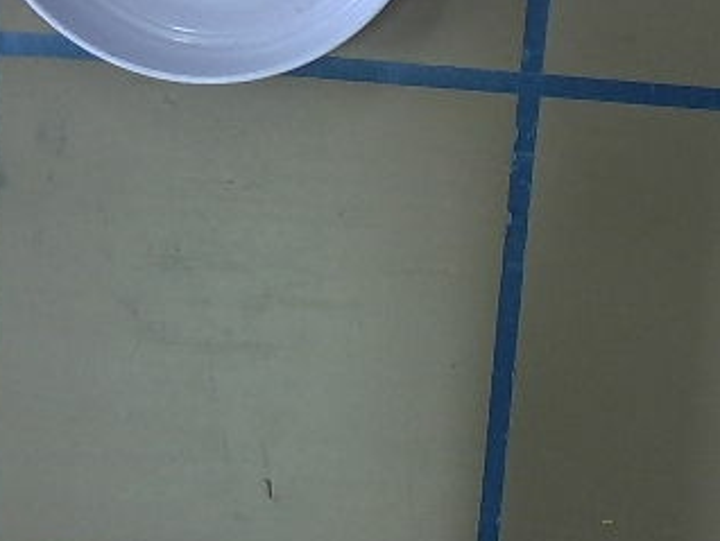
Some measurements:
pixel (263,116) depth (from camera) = 46 centimetres.
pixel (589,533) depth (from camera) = 48 centimetres.
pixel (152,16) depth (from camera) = 45 centimetres.
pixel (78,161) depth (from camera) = 47 centimetres.
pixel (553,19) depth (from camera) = 44 centimetres.
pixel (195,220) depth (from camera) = 47 centimetres.
